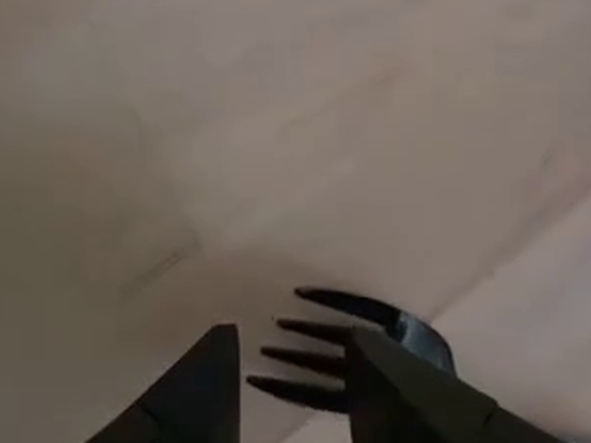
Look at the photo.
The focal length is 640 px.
Is the spot at (119,345) further away from the camera than the spot at (320,298)?
Answer: No
The spot at (450,16) from the tines at (314,357), distance?
Answer: 7.4 centimeters
What's the z-distance of the tines at (314,357) from the camera?
Answer: 13.4 centimeters
What is the range offset of the spot at (450,369) behind the spot at (314,154)?
Answer: 4.0 centimeters
Estimate the camera's range to the spot at (450,16).
Answer: 13.1 centimeters
depth from camera for the spot at (223,16)
Answer: 10.4 centimeters
